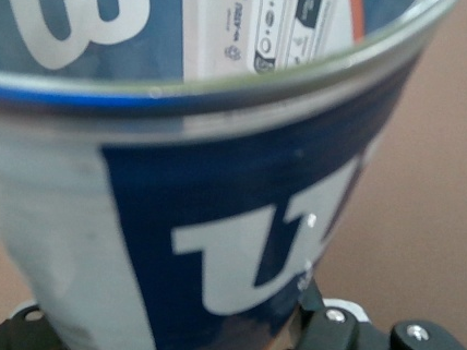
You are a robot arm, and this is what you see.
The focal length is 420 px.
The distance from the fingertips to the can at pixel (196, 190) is 0.105 m.
